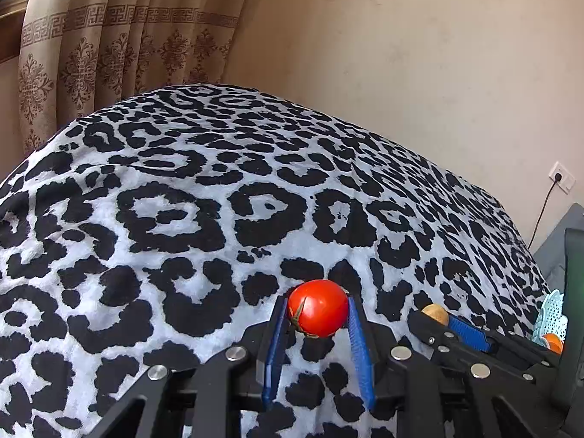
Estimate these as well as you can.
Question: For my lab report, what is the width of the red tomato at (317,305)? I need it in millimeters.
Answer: 27

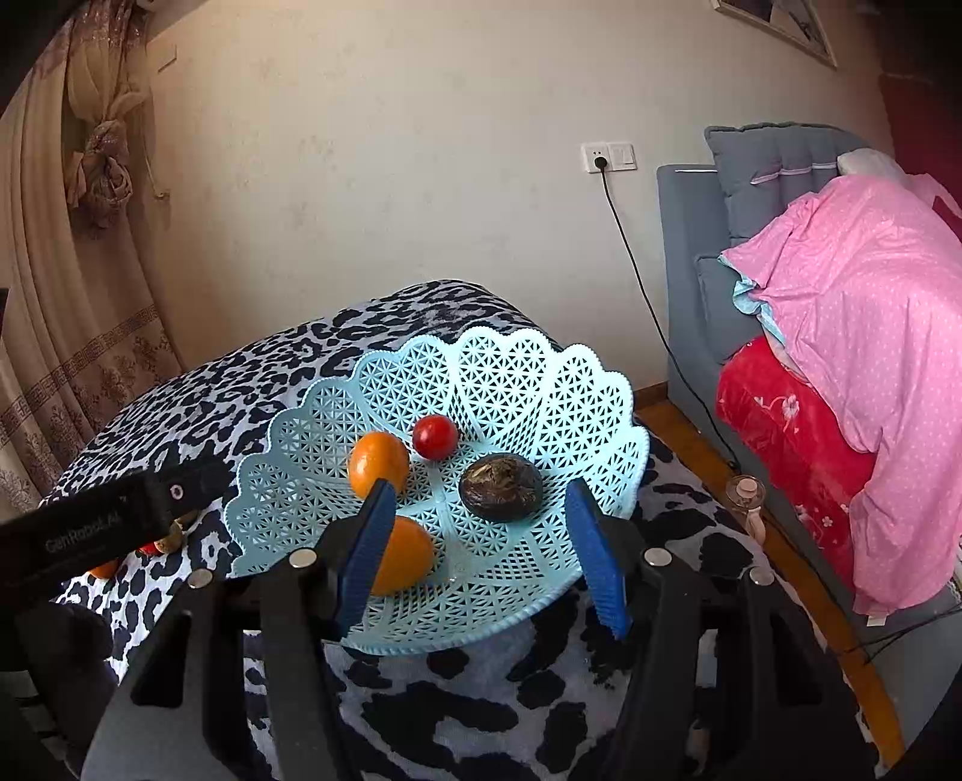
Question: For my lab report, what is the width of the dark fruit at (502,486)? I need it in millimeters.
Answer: 42

